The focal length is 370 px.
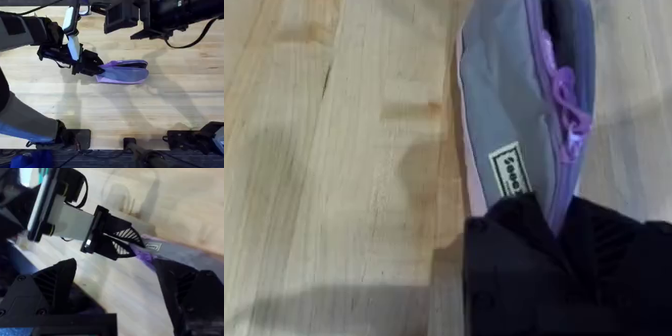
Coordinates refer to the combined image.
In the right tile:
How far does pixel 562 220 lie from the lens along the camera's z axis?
17.1 centimetres

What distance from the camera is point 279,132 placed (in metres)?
0.271

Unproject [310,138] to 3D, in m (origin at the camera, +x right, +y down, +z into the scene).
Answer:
(-0.099, -0.021, 0.271)

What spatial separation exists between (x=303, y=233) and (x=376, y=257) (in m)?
0.051

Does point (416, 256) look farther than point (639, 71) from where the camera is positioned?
No

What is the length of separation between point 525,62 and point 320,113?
162mm

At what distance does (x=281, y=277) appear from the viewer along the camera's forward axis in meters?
0.233

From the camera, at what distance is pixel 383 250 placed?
0.807 ft

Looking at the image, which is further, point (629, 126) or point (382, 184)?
point (629, 126)

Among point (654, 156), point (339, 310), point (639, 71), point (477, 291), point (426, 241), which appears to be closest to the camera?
point (477, 291)

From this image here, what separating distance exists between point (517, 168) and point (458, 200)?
82mm

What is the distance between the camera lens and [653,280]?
0.410 ft

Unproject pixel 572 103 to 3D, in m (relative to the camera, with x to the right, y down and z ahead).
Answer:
(0.059, -0.030, 0.174)

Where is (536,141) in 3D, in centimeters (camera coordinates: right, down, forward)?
(4.4, -1.3, 18.2)

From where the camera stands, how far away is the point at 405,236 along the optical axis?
251 mm

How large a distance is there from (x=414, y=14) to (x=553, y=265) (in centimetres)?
26.3

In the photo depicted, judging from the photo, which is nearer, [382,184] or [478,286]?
[478,286]

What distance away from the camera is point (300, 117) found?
277 mm

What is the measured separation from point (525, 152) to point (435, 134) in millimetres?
109

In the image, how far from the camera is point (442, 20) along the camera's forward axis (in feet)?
1.074

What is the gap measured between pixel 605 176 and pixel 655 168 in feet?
0.146

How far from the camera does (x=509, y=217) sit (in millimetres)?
165

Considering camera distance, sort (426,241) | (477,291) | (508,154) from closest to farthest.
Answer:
1. (477,291)
2. (508,154)
3. (426,241)
